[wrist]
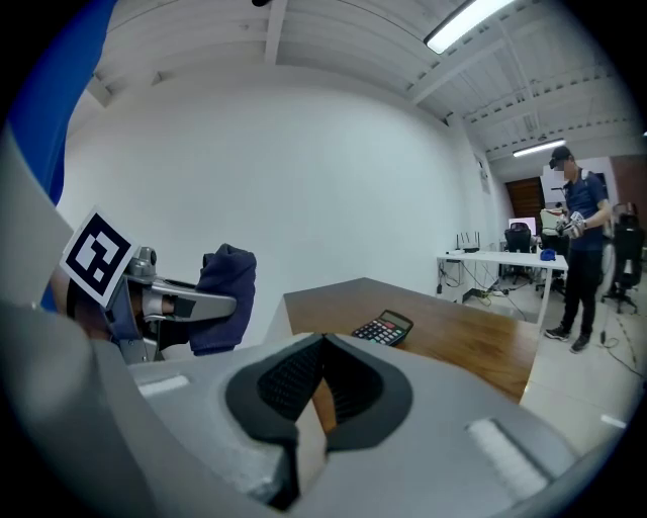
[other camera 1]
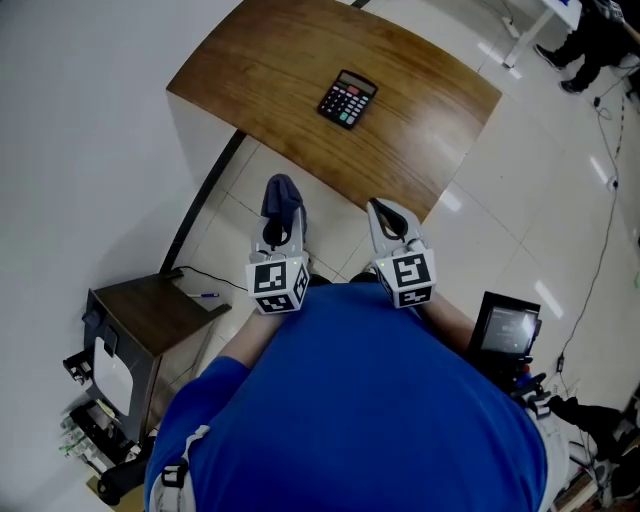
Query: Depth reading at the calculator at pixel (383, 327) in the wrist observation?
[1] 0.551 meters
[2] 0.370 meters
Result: [2]
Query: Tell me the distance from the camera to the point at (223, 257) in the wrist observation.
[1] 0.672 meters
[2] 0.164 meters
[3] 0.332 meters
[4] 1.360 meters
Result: [2]
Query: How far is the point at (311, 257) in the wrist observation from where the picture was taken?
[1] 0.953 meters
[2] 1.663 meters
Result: [1]
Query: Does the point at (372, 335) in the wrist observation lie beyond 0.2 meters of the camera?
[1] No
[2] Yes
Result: [2]
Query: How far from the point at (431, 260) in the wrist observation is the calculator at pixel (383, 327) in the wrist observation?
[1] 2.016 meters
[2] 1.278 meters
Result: [2]
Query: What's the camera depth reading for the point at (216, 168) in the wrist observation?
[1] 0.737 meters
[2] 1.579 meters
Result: [1]
